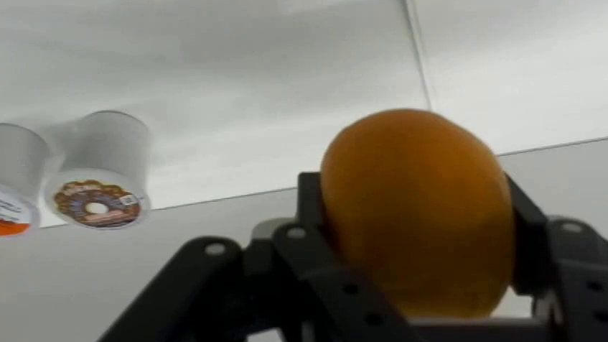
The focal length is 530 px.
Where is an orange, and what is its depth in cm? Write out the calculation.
Pixel: (412, 205)
Opposite edges: (325, 213), (512, 213)
Apparent size = 512 - 325 = 187 px
Physical size ≈ 4.9 cm
Depth = focal length * physical size / apparent size = 530 * 4.9 / 187 = 13.9 cm
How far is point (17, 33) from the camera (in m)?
0.237
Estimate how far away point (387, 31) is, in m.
0.247
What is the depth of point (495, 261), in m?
0.133
